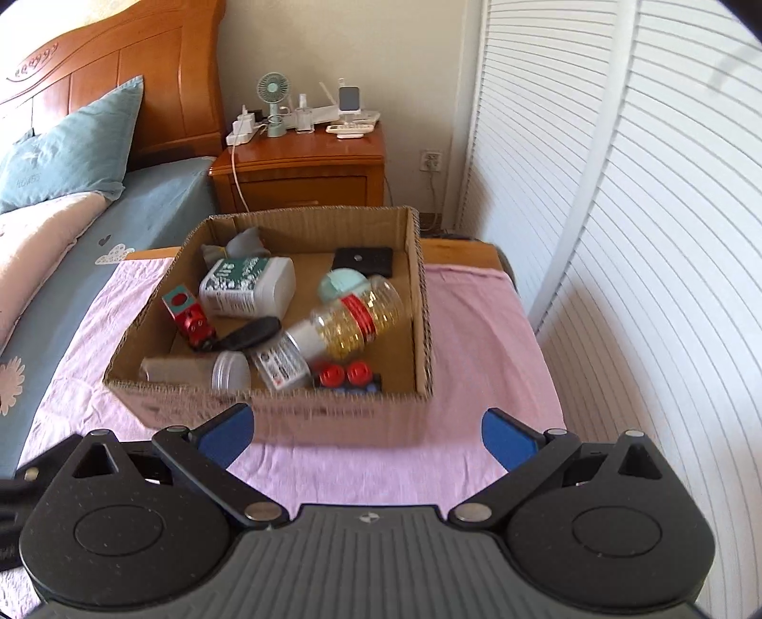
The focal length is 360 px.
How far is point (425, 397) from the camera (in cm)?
21.4
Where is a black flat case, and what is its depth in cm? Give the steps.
Pixel: (364, 259)
Endpoints: (333, 261), (392, 262)
Apparent size = √((392 − 333)² + (262 − 261)²) = 59 px
Real size ≈ 6.8 cm
Distance = focal length × real size / apparent size = 360 × 6.8 / 59 = 41.5 cm
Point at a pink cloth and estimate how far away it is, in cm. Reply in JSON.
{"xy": [476, 343], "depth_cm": 34.4}
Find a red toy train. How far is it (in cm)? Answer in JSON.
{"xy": [190, 319], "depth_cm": 28.6}
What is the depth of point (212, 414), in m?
0.235
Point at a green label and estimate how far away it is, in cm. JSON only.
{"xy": [245, 285], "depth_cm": 31.3}
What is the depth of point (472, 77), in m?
0.954
